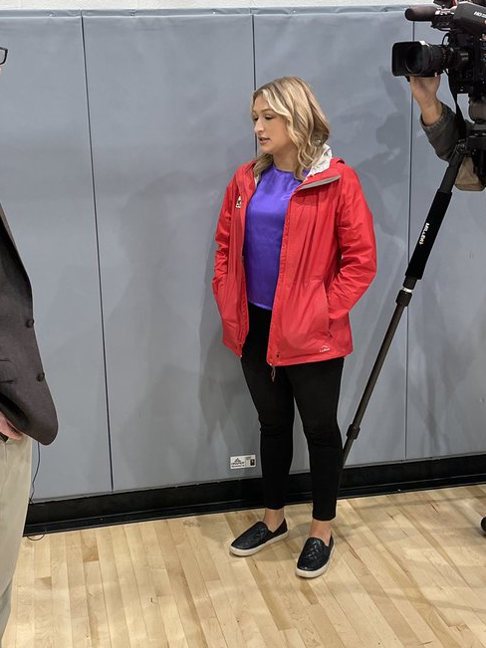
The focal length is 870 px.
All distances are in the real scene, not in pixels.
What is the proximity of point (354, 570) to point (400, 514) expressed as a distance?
0.44 meters

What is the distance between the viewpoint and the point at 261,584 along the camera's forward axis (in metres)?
2.80

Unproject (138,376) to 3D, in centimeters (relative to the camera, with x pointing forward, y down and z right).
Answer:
(311, 19, -37)

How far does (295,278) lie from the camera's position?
2.69 metres

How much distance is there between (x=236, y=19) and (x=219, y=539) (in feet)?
5.82

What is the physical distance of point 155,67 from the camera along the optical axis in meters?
2.86

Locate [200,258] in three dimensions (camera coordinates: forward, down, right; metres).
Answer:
(3.05, -0.23, -0.15)

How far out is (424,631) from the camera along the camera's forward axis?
2.55 meters

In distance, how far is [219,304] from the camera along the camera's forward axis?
287 cm

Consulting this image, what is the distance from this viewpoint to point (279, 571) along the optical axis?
2.87 meters

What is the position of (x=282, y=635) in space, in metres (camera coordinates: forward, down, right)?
(2.54, 0.90, 0.11)

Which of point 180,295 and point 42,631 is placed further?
point 180,295

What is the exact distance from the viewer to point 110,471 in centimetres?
316

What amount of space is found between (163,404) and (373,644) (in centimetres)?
111

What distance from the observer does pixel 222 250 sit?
113 inches

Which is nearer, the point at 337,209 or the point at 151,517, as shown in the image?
the point at 337,209

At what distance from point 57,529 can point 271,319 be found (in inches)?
45.5

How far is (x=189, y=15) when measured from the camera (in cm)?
284

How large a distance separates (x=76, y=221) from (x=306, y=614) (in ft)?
4.78

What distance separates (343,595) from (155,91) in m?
1.73

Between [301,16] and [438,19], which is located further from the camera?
[301,16]
